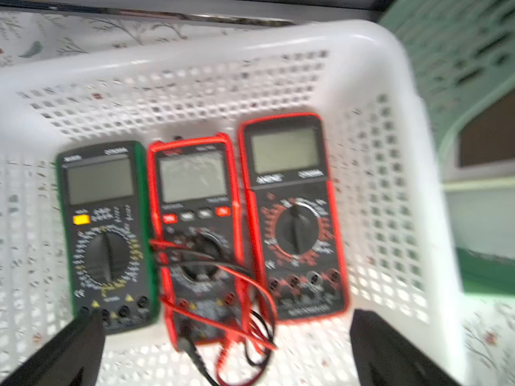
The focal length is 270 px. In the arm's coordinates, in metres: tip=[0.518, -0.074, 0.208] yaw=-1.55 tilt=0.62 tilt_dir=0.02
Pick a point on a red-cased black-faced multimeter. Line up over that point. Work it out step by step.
Red-cased black-faced multimeter: at (196, 208)
Going straight down, the gripper lands at: (221, 264)
Error right in the picture ≈ -0.022 m
Error up in the picture ≈ 0.042 m
Picture right, in the arm's axes = (cos(yaw), sin(yaw)) = (cos(-1.55), sin(-1.55)) = (0.021, -1.000)
Picture up, in the arm's axes = (-sin(yaw), cos(yaw)) = (1.000, 0.021)
Move = error right × picture right + error up × picture up = -0.022 × (0.021, -1.000) + 0.042 × (1.000, 0.021) = (0.042, 0.023) m
Target = tip + move = (0.518, -0.074) + (0.042, 0.023) = (0.560, -0.051) m
Length of the move = √(0.042² + 0.023²) = 0.048 m
Lined up to begin with (within 0.02 m)? 0.048 ≥ 0.02, so no
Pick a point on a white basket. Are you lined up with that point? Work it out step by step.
White basket: at (185, 89)
Going straight down, the gripper lands at: (221, 264)
Error right in the picture ≈ -0.031 m
Error up in the picture ≈ 0.139 m
Picture right, in the arm's axes = (cos(yaw), sin(yaw)) = (cos(-1.55), sin(-1.55)) = (0.021, -1.000)
Picture up, in the arm's axes = (-sin(yaw), cos(yaw)) = (1.000, 0.021)
Move = error right × picture right + error up × picture up = -0.031 × (0.021, -1.000) + 0.139 × (1.000, 0.021) = (0.138, 0.034) m
Target = tip + move = (0.518, -0.074) + (0.138, 0.034) = (0.656, -0.040) m
Length of the move = √(0.138² + 0.034²) = 0.142 m
Lined up (within 0.02 m)? 0.142 ≥ 0.02, so no
